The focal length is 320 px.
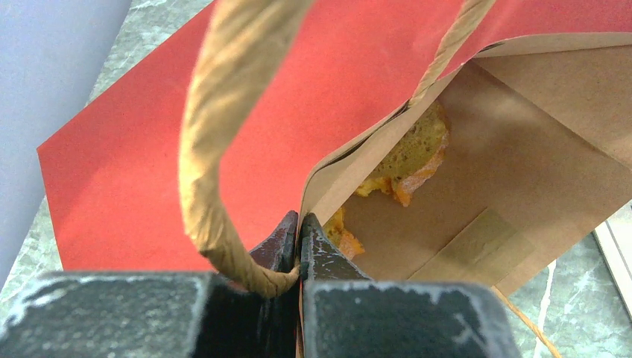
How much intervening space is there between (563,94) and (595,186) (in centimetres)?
6.2

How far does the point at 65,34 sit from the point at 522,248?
1.602ft

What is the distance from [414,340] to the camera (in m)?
0.030

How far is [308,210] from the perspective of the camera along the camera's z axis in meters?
0.140

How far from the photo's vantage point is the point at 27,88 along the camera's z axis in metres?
0.331

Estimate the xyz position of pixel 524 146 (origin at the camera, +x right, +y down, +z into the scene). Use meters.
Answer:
(0.138, -0.023, 0.210)

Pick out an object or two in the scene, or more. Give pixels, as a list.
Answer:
- cord handle (204, 149)

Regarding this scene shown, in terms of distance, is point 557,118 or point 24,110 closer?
point 557,118

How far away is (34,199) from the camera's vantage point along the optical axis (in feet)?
1.164

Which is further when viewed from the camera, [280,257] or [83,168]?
[83,168]

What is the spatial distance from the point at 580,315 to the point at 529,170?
142mm

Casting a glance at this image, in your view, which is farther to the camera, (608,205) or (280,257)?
(608,205)

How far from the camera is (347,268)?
0.280 ft

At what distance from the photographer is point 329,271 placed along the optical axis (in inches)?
3.25

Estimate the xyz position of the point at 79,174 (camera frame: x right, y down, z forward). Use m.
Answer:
(-0.164, -0.005, 0.221)

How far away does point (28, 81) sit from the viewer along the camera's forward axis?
1.085 feet

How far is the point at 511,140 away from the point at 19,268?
48.0 centimetres

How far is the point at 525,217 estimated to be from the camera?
220 mm
